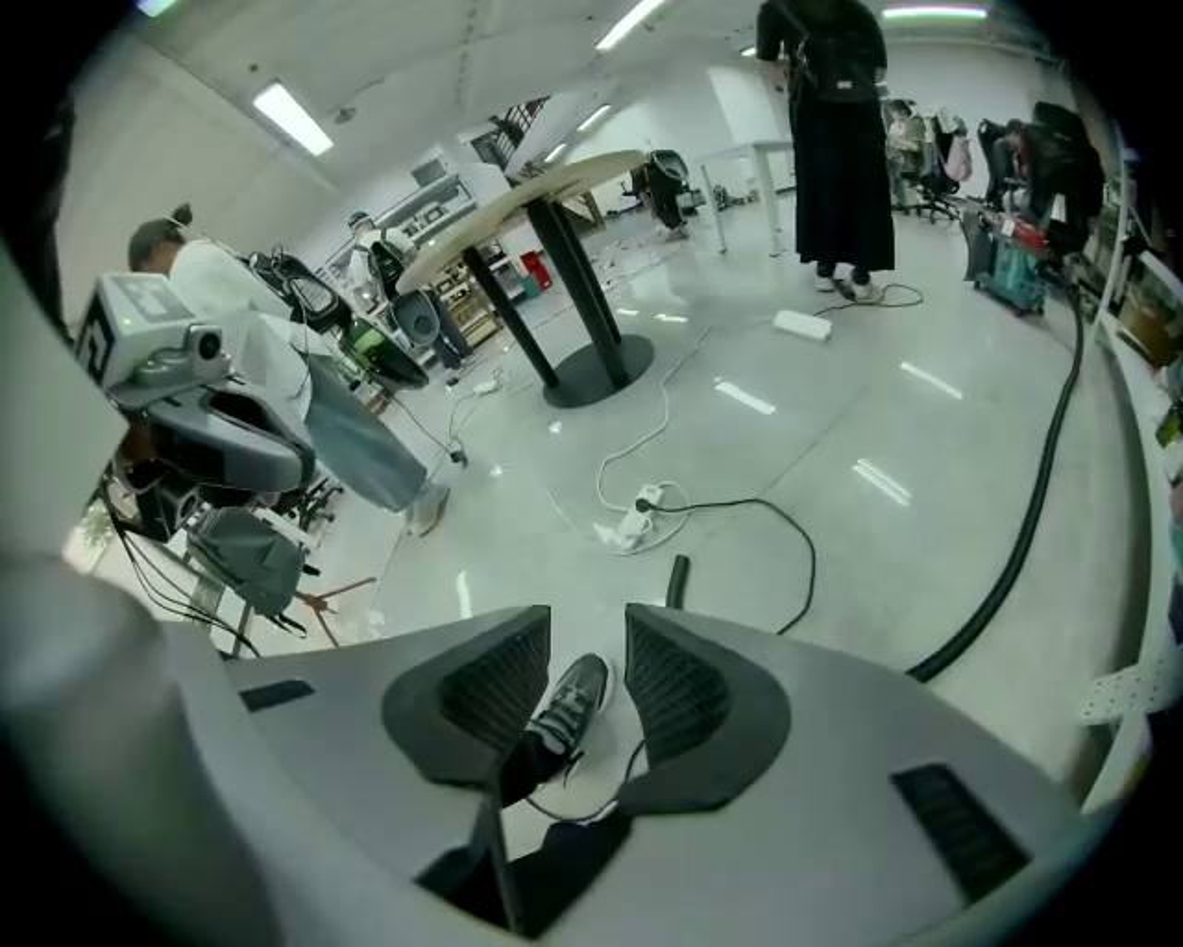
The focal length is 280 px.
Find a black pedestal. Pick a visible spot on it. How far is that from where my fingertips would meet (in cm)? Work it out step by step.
Where the fingertips would meet: pixel (569, 598), depth ≈ 10.7 cm
Black pedestal: pixel (585, 383), depth ≈ 127.3 cm
Forward = object depth − fingertip depth = 127.3 − 10.7 = 116.6 cm
Right of the fingertips ≈ -0.2 cm
Down from the fingertips ≈ -44.4 cm
Straight-line distance = √(forward² + right² + down²) = √(116.6² + (-0.2)² + (-44.4)²) = 124.8 cm
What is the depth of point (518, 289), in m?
3.30
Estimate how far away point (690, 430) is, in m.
0.84
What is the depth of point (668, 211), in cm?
232.8
